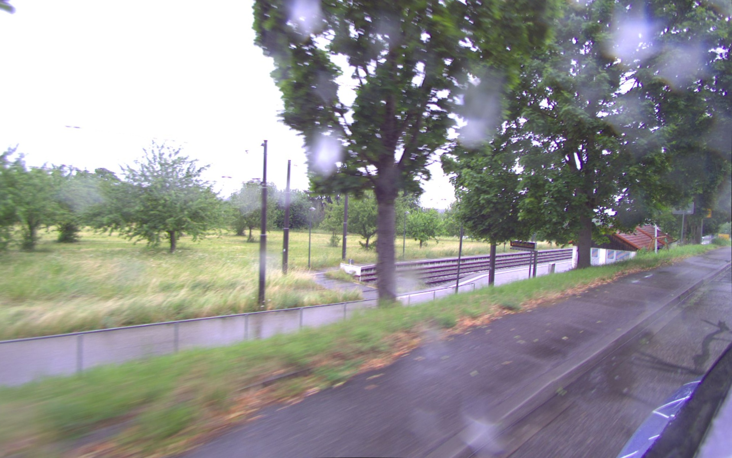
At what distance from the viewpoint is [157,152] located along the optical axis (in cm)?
2649

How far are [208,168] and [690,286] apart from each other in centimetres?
2676

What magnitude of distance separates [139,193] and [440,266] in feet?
83.4

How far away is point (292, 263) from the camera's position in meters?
28.4

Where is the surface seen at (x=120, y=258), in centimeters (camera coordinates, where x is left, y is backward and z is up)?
(1313, -2063, -181)

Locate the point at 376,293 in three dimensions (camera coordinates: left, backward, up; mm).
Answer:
(-876, -21645, -3782)

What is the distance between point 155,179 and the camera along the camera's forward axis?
24.5 metres

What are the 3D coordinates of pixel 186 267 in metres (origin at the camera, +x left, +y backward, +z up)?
(10.00, -21.70, -2.34)

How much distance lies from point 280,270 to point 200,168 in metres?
9.67

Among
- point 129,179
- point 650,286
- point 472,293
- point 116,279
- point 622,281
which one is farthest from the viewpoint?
point 129,179

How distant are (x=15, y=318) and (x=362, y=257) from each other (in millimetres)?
24443

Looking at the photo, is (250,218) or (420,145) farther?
(250,218)

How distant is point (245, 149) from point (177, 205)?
8240mm

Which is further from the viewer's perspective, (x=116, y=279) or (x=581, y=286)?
(x=116, y=279)

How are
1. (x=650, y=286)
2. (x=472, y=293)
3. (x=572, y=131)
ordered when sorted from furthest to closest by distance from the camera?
(x=472, y=293) > (x=572, y=131) > (x=650, y=286)

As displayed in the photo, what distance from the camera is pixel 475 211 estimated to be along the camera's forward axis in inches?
574

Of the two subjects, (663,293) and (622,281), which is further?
(622,281)

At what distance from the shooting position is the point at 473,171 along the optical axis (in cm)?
1319

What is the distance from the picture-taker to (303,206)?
76.6m

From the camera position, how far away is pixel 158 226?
77.6 ft

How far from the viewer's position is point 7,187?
61.8 feet

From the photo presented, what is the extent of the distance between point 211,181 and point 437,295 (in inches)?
673

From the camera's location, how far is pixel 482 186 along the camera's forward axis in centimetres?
1295
